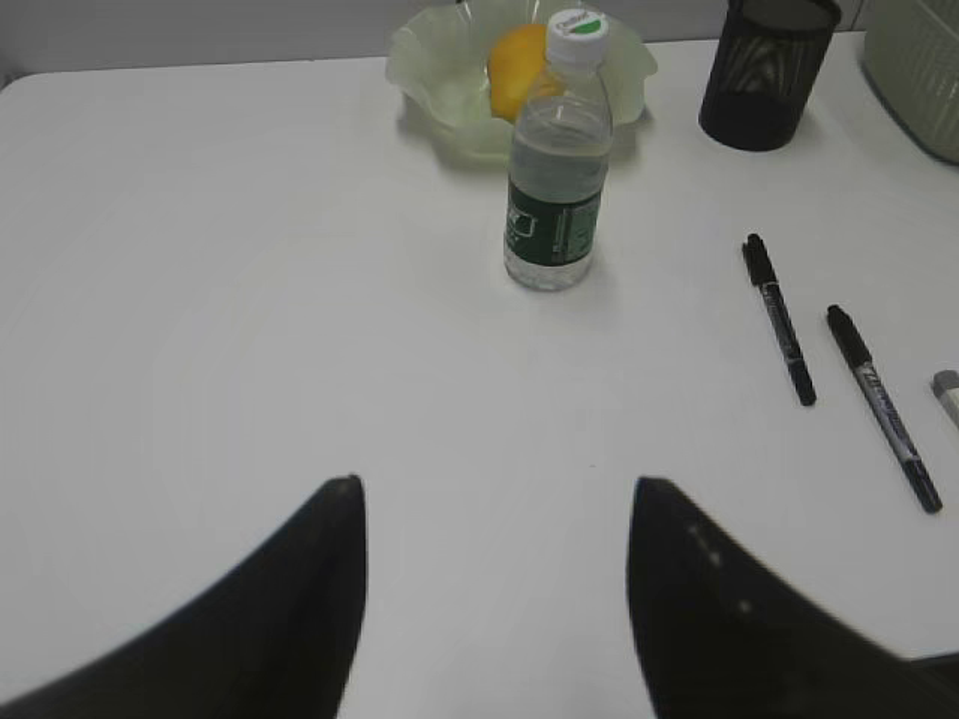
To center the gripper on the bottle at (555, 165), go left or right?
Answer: right
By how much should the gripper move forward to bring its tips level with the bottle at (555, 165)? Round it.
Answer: ~32 cm
